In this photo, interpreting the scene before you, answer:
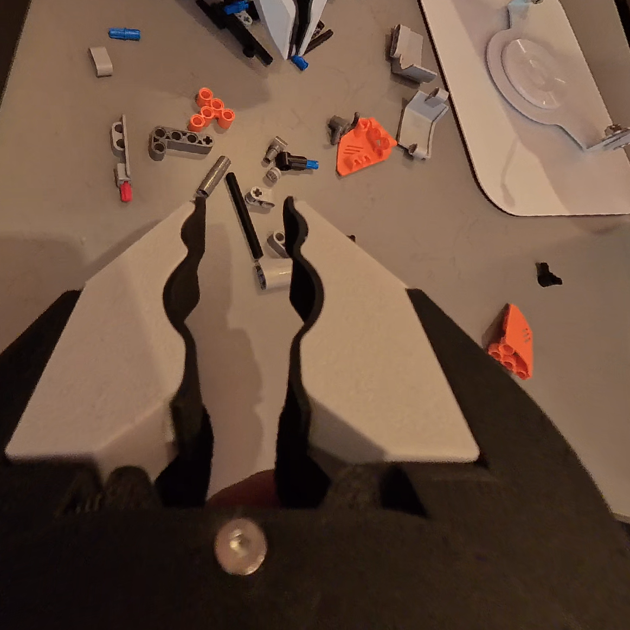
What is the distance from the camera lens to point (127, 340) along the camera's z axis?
78mm

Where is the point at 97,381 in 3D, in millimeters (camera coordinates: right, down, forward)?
(-37, 10, 71)

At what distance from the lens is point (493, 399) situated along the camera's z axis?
80mm

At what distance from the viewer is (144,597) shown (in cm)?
4.9

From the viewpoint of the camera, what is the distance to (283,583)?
5.2cm

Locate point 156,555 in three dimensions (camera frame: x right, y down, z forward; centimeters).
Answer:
(-1.8, 2.6, 5.1)

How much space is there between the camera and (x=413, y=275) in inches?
10.26

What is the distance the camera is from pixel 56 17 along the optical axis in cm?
18.3

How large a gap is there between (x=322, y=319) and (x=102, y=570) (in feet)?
0.175

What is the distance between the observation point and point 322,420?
2.93 inches

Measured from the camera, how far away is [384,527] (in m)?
0.058

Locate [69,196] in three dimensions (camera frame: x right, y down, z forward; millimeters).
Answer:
(-112, -54, 176)

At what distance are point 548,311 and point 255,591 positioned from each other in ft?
0.975

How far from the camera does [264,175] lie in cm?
22.6
